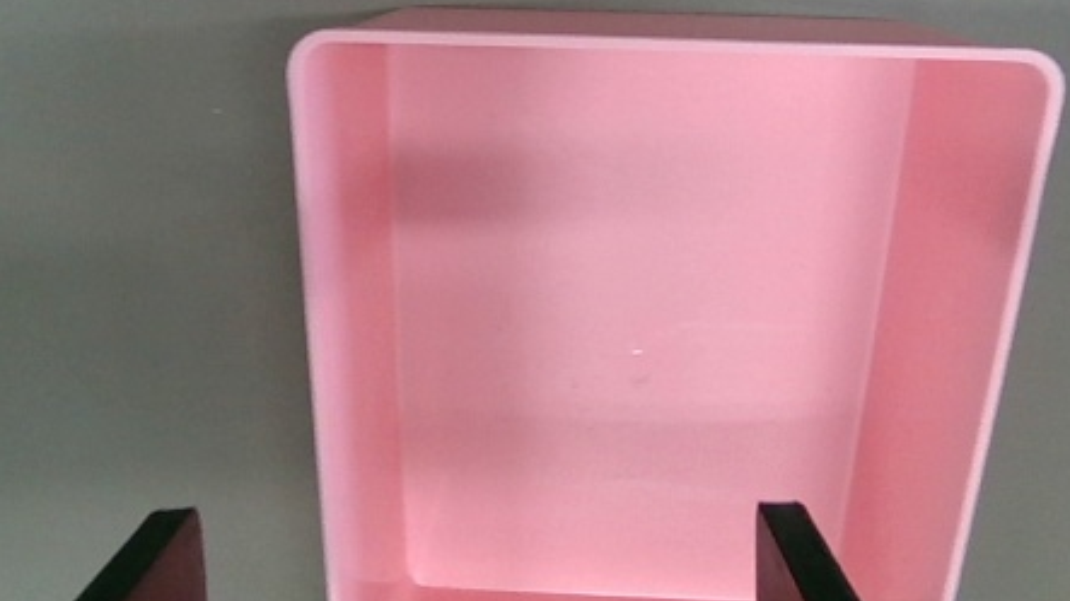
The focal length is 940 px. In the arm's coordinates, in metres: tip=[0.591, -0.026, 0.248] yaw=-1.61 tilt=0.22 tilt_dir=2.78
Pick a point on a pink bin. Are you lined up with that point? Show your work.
Pink bin: pixel (650, 273)
Where the gripper would land: (550, 133)
Gap right in the picture ≈ 0.044 m
Gap up in the picture ≈ -0.065 m
Picture right, in the arm's axes = (cos(yaw), sin(yaw)) = (cos(-1.61), sin(-1.61)) = (-0.039, -0.999)
Picture up, in the arm's axes = (-sin(yaw), cos(yaw)) = (0.999, -0.039)
Move = gap right * picture right + gap up * picture up = 0.044 * (-0.039, -0.999) + (-0.065) * (0.999, -0.039) = (-0.067, -0.041) m
Target = tip + move = (0.591, -0.026) + (-0.067, -0.041) = (0.524, -0.067) m
Distance to move = sqrt((-0.067)^2 + (-0.041)^2) = 0.079 m
Lined up (within 0.02 m)? 0.079 >= 0.02, so no
